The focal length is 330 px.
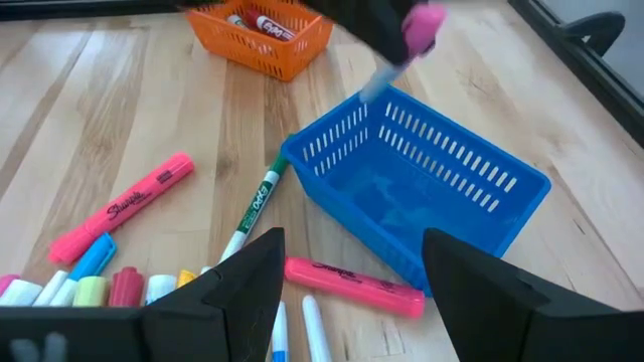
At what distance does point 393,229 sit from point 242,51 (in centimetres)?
25.5

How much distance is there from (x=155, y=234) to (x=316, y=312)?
0.459ft

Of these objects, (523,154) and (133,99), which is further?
(133,99)

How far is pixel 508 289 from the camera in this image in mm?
65

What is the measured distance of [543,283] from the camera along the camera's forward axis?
68mm

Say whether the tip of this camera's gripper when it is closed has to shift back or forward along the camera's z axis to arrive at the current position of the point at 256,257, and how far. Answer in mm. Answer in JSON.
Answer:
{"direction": "back", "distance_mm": 28}

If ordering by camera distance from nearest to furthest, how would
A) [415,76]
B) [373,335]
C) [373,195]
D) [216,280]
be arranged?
[216,280], [373,335], [373,195], [415,76]

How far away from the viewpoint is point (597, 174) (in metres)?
0.289

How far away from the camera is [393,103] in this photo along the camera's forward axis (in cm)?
27.2

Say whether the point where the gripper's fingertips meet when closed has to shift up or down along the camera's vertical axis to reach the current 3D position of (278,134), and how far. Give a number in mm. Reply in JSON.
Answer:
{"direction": "up", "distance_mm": 66}

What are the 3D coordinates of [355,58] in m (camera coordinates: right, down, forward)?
(0.040, -0.149, 0.390)

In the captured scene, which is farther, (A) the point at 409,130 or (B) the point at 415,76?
(B) the point at 415,76

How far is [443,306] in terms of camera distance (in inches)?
3.60

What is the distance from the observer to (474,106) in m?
0.342

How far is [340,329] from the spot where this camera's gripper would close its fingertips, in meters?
0.131

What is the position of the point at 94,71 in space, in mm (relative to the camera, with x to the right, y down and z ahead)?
(-263, -128, 372)

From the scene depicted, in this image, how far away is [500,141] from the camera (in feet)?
1.027

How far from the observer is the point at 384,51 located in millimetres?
163

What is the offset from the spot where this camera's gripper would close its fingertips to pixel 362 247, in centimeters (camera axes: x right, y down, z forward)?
(2.0, 3.1, 13.9)

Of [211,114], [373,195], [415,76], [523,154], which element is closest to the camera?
[373,195]

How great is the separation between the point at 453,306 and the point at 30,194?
34.0cm

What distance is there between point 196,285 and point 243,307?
11 mm

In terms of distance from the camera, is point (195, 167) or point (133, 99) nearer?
point (195, 167)

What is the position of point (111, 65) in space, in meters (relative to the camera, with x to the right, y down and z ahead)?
(-0.249, -0.138, 0.380)

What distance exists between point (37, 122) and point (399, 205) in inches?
14.31

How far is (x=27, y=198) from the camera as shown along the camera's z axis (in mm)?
272

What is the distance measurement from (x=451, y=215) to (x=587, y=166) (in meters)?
0.148
